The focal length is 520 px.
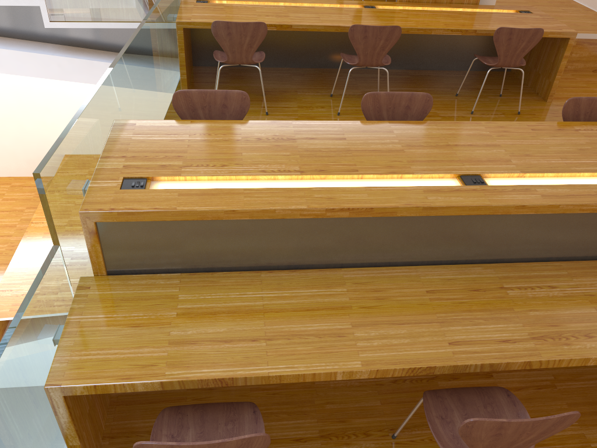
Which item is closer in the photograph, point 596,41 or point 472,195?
point 472,195

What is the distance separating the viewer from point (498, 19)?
4341 millimetres

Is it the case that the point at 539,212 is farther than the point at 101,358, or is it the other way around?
the point at 539,212

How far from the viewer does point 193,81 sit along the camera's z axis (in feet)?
14.6

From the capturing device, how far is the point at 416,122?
8.68 ft

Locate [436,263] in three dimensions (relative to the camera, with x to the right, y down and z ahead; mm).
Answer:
(605, 174, 2258)

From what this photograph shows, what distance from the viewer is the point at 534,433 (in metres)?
1.62

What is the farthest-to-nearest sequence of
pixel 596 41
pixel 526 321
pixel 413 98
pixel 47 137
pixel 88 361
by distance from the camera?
pixel 47 137
pixel 596 41
pixel 413 98
pixel 526 321
pixel 88 361

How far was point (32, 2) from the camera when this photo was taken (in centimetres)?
421

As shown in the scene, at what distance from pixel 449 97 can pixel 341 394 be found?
9.97 feet

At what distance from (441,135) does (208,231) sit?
1.27m

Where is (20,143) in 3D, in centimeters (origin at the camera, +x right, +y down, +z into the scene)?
(-481, -139, 893)

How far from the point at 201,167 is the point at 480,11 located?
3.57m

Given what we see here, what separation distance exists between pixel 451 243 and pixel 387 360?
645 mm

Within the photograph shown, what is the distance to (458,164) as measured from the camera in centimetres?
232

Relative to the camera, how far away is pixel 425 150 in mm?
2414

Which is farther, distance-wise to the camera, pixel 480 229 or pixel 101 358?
pixel 480 229

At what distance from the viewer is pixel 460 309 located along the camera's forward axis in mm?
2034

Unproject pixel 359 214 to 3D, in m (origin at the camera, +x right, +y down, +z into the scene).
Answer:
(0.24, -0.04, 2.03)

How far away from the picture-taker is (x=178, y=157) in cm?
223

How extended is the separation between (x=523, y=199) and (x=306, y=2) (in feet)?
9.95

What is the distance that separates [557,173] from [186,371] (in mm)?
1792

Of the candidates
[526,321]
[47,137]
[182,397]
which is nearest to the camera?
[526,321]
